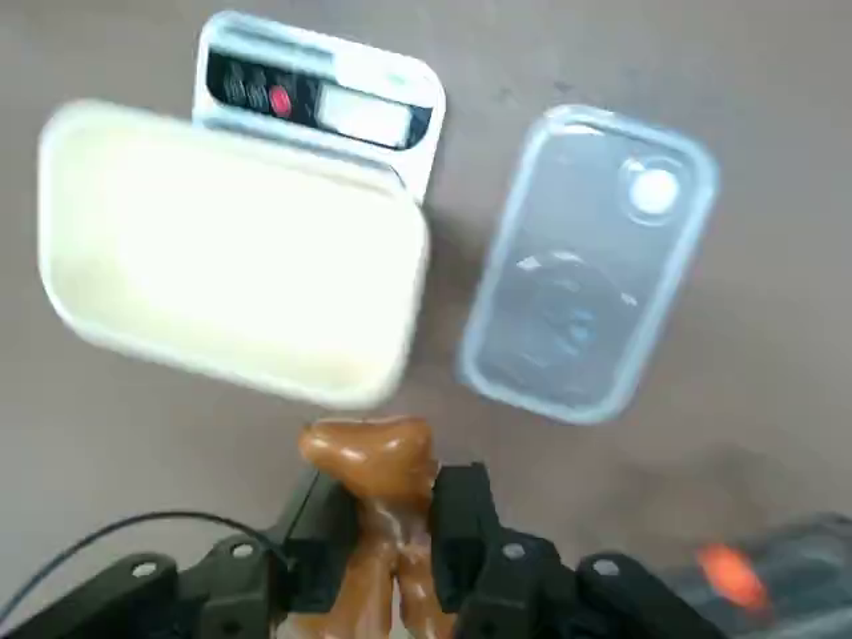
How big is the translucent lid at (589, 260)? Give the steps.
Actual size ≈ 19.3 cm
Opposite edges: (540, 412), (636, 121)
Size in the image = sqrt((636 - 540)^2 + (412 - 121)^2) = 306 px
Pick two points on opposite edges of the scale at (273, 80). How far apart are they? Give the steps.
Actual size ≈ 15.1 cm
Opposite edges: (198, 53), (438, 138)
Size in the image = sqrt((438 - 198)^2 + (138 - 53)^2) = 255 px
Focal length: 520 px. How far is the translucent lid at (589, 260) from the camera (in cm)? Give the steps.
Distance = focal length * actual size / size in the image = 520 * 19.3 / 306 = 32.8 cm
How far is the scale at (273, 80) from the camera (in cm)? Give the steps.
Distance = focal length * actual size / size in the image = 520 * 15.1 / 255 = 30.8 cm
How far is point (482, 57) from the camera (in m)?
0.301
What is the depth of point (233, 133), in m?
0.312
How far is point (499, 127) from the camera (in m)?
0.310
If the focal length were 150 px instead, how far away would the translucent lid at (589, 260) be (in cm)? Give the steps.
Distance = focal length * actual size / size in the image = 150 * 19.3 / 306 = 9.5 cm
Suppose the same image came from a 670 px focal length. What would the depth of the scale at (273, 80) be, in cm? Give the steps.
Distance = focal length * actual size / size in the image = 670 * 15.1 / 255 = 39.7 cm
